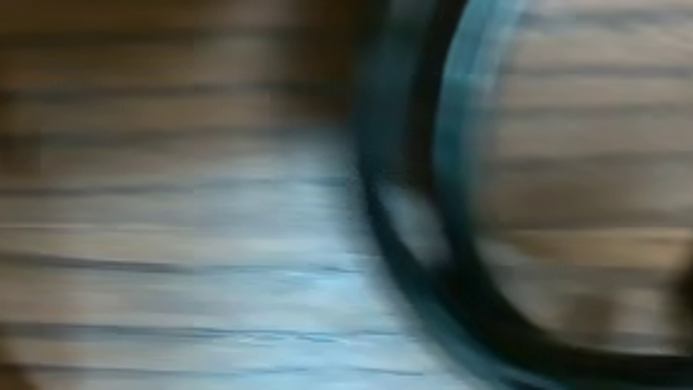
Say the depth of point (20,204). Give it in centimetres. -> 7.6 cm
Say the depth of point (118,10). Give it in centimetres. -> 6.7 cm
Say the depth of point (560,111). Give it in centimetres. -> 7.9 cm
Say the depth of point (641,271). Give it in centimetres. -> 9.2 cm
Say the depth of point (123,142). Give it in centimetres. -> 7.4 cm
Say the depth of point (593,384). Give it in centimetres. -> 9.7 cm
